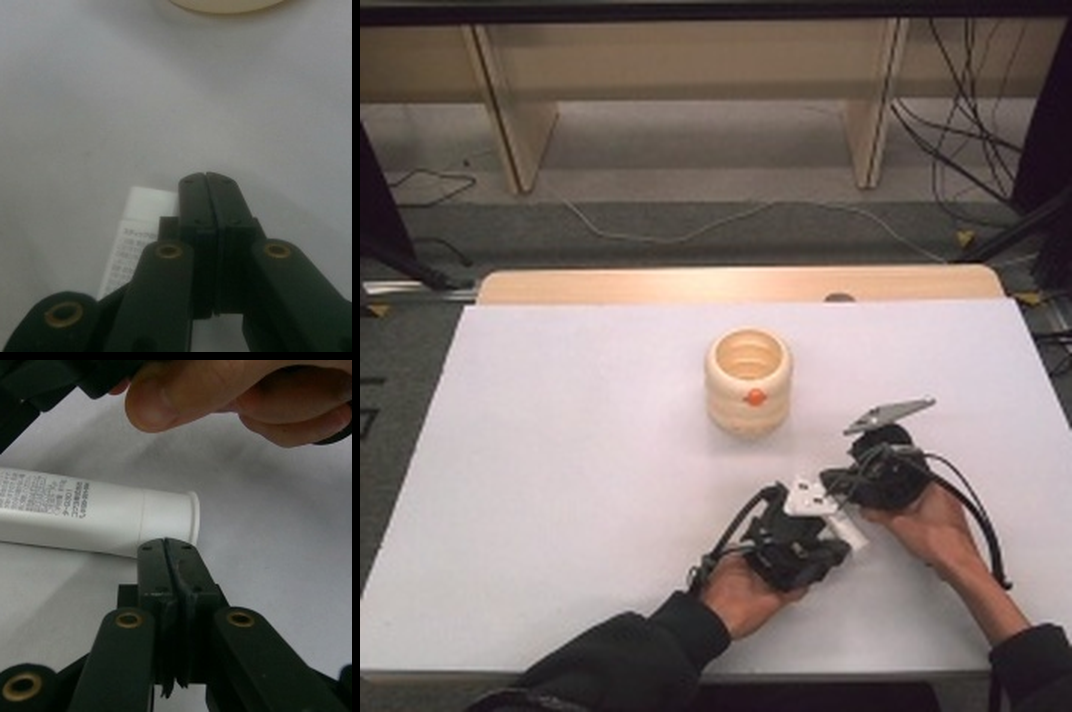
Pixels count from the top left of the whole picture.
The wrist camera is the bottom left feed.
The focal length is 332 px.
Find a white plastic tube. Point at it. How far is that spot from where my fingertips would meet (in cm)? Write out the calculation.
Where the fingertips would meet: pixel (165, 564), depth ≈ 11.4 cm
White plastic tube: pixel (51, 510), depth ≈ 10.8 cm
Forward = object depth - fingertip depth = 10.8 - 11.4 = -0.6 cm
Right of the fingertips ≈ -3.8 cm
Down from the fingertips ≈ -1.8 cm
Distance = √(forward² + right² + down²) = √((-0.6)² + (-3.8)² + (-1.8)²) = 4.2 cm
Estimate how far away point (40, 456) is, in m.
0.143
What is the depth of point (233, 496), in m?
0.157
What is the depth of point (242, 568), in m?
0.138
